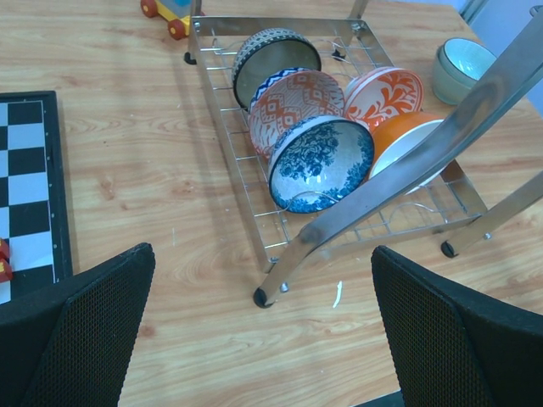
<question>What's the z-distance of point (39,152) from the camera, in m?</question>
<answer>0.394 meters</answer>
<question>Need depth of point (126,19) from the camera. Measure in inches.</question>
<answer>22.5 inches</answer>
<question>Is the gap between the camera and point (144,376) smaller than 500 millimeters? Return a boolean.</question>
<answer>true</answer>
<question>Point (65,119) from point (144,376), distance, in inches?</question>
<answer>12.6 inches</answer>
